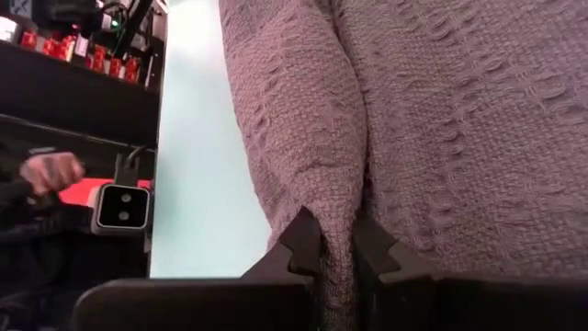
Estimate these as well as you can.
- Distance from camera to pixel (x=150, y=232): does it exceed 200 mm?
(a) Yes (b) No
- (a) Yes
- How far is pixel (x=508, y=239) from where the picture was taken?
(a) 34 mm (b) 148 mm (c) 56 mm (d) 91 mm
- (d) 91 mm
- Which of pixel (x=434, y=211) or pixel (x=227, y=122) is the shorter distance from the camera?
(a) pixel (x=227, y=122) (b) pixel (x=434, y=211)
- (b) pixel (x=434, y=211)
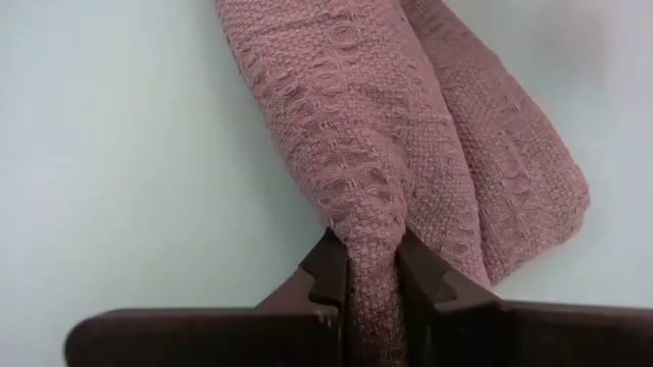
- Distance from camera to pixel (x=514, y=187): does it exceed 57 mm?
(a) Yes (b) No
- (a) Yes
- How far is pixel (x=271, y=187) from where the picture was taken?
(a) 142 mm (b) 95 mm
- (a) 142 mm
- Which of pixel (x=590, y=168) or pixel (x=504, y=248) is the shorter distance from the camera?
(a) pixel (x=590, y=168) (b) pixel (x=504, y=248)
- (b) pixel (x=504, y=248)
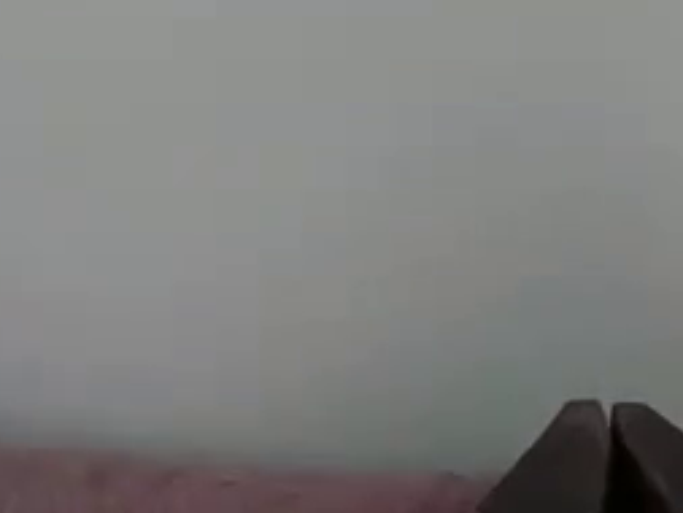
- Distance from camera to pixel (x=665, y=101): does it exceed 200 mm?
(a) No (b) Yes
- (a) No
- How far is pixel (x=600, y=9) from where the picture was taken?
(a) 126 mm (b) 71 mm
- (a) 126 mm
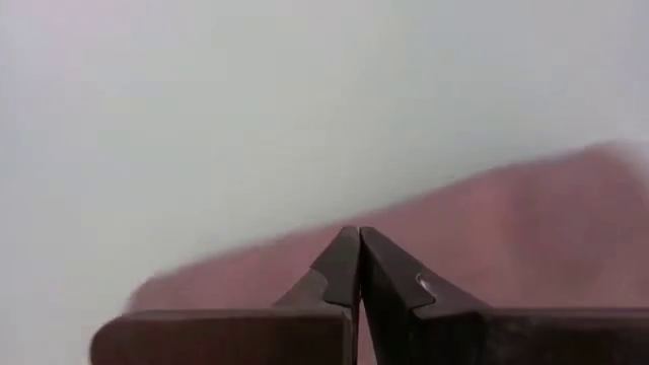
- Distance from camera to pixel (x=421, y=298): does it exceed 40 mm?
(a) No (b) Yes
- (b) Yes
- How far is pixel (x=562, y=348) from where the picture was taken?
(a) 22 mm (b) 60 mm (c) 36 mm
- (c) 36 mm
